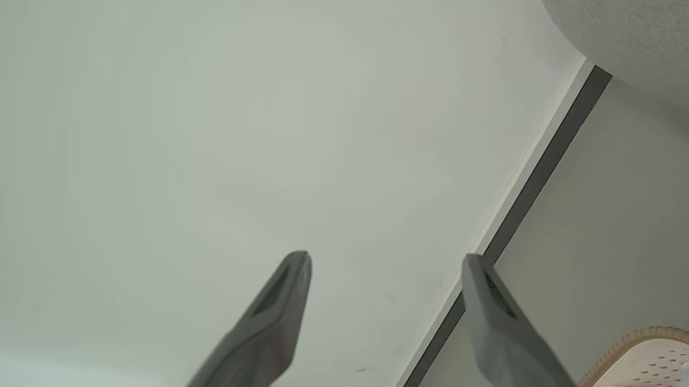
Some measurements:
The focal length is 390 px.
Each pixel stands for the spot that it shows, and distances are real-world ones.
The direct distance between the spot at pixel (233, 197) and the spot at pixel (516, 274) works out to 58.9 cm.
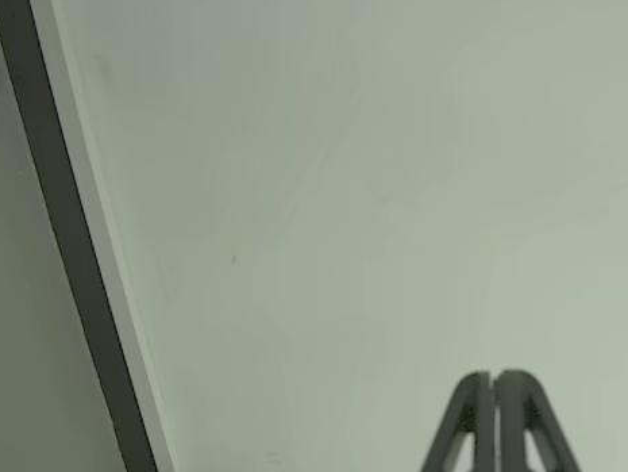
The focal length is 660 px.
The direct distance between the spot at pixel (249, 261) and the spot at pixel (128, 203) works out to 14.2 cm.
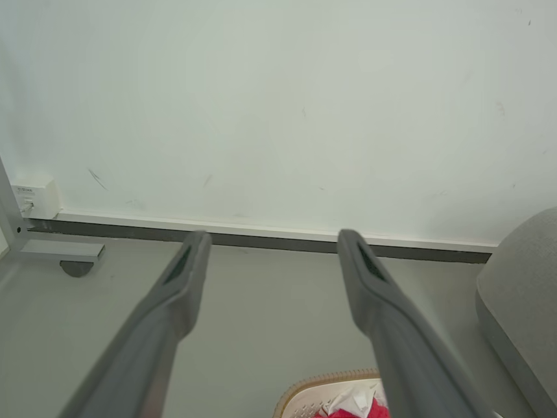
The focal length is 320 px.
The direct distance between the spot at pixel (444, 148) and the spot at pixel (449, 309) works out to 39.2 cm.
